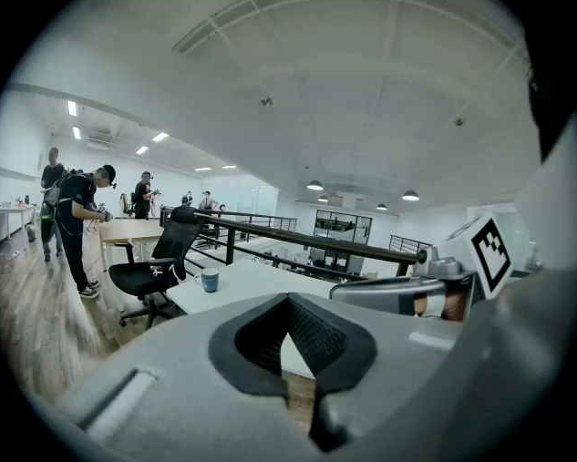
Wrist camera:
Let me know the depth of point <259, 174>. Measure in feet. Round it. 13 ft
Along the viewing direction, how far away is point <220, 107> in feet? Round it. 6 ft
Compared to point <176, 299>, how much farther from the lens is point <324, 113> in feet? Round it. 6 ft
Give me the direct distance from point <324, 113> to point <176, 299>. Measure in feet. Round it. 11 ft
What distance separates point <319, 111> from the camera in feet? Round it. 7 ft
